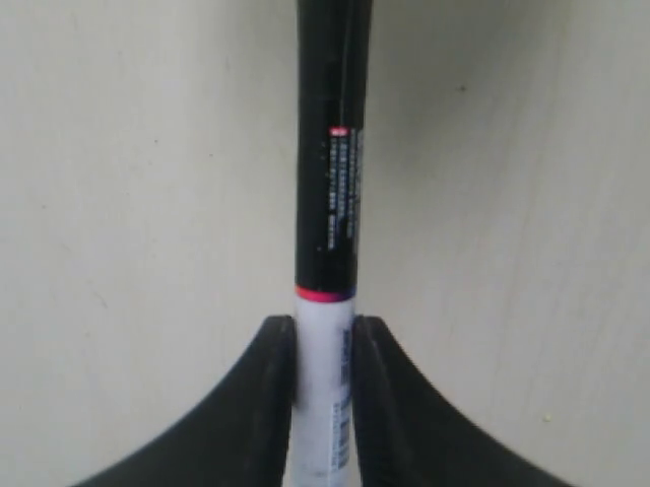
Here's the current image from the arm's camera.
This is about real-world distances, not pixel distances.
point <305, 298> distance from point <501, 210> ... 70 millimeters
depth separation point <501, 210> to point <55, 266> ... 71 millimeters
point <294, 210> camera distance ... 166 millimeters
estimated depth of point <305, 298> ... 104 millimeters
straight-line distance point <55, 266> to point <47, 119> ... 67 millimeters
